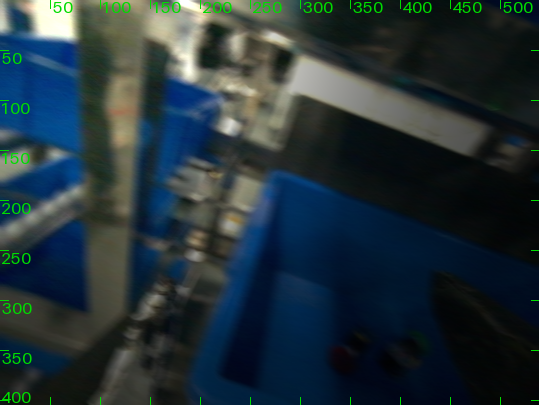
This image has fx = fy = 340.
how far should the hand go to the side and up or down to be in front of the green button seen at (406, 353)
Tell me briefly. Just 17.2 cm right and 34.1 cm down.
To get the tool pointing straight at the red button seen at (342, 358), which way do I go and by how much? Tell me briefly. Roughly 7.8 cm right and 32.1 cm down.
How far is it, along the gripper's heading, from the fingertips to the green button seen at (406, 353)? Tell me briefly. 22.7 cm more.
